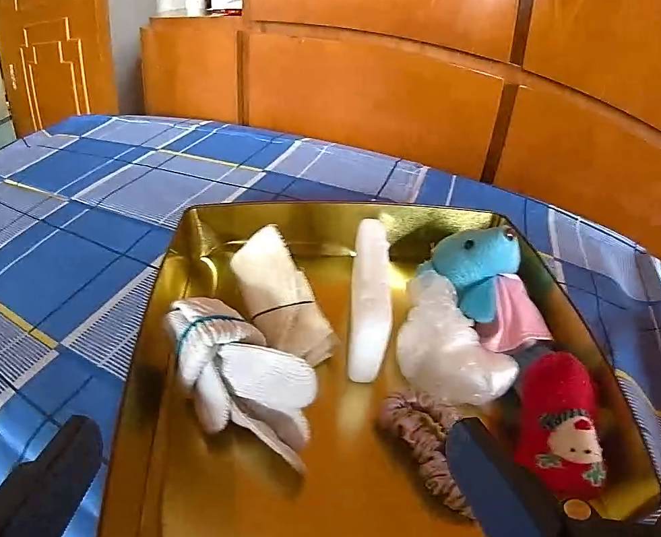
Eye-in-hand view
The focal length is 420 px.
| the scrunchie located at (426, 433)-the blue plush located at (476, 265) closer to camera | the scrunchie |
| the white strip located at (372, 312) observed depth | 233 mm |
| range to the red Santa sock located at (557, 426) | 197 mm |
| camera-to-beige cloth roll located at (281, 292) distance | 274 mm |
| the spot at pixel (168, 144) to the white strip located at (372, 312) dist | 449 mm |
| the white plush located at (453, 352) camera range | 230 mm |
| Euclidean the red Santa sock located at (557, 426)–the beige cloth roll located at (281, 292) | 194 mm |
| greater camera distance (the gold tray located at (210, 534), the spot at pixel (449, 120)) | the spot at pixel (449, 120) |
